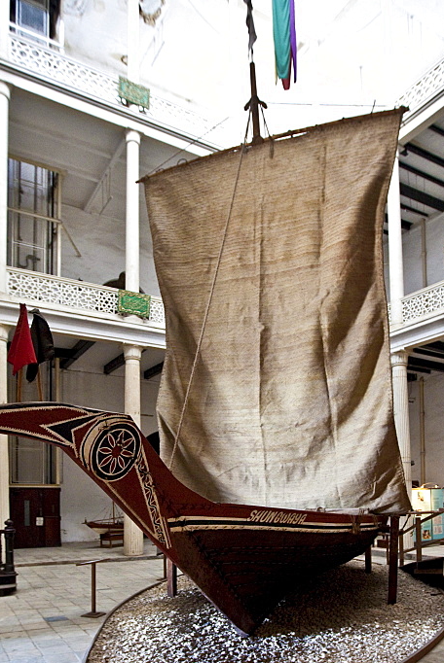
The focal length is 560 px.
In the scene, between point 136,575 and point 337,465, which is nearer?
point 337,465

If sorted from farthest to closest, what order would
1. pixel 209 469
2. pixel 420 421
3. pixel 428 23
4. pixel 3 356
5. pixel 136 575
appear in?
pixel 420 421, pixel 428 23, pixel 3 356, pixel 136 575, pixel 209 469

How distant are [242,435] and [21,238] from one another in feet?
33.9

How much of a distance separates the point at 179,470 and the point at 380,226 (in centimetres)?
349

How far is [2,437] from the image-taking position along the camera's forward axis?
393 inches

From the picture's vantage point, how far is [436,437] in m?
15.8

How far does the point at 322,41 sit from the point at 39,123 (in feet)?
25.6

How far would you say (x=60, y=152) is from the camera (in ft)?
43.9

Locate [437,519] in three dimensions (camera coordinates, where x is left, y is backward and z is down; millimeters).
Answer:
(-5261, -13192, 4598)

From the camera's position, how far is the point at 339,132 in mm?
6538

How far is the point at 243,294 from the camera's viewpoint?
6.51 metres

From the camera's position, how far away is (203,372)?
6347mm

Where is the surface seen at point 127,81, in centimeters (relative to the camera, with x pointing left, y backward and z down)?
(206, -1252, -544)

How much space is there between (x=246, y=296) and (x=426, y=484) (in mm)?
10036

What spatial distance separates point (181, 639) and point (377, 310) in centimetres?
371

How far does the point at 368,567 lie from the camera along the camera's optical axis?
7.42m

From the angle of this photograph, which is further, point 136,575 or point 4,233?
point 4,233

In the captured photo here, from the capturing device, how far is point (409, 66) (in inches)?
574

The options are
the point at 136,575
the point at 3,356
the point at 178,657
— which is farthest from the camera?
the point at 3,356

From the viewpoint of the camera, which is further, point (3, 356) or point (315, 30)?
point (315, 30)

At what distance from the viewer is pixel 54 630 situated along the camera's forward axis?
513 cm

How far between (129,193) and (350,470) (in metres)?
8.66

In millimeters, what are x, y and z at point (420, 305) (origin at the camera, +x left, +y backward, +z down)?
(-4242, -11830, -541)
